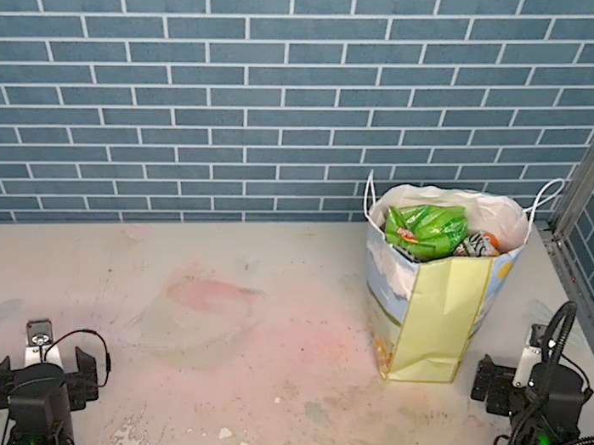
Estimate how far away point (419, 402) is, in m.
0.996
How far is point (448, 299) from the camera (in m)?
0.877
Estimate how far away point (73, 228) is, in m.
1.275
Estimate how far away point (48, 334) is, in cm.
82.0
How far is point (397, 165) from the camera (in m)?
1.186
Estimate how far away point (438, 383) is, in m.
1.016
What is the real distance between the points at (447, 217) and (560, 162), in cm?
38.9
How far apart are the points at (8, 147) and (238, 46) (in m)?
0.468
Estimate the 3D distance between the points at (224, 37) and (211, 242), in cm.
40.3
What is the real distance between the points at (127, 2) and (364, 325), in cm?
64.5
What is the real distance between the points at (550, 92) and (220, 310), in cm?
67.5
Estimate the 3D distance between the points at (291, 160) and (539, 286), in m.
0.520
